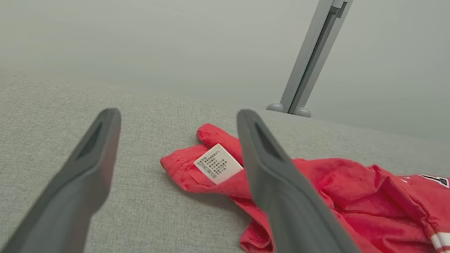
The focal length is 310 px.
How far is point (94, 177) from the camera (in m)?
0.08
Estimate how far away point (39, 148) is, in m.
0.29
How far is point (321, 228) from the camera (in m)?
0.06
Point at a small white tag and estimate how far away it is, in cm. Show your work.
Location: (217, 165)
Opposite edges: (205, 152), (229, 177)
Apparent span = √((229 - 205)² + (177 - 152)²) = 35 px
True span ≈ 2.9 cm
Depth = focal length · true span / apparent span = 310 · 2.9 / 35 = 25.7 cm
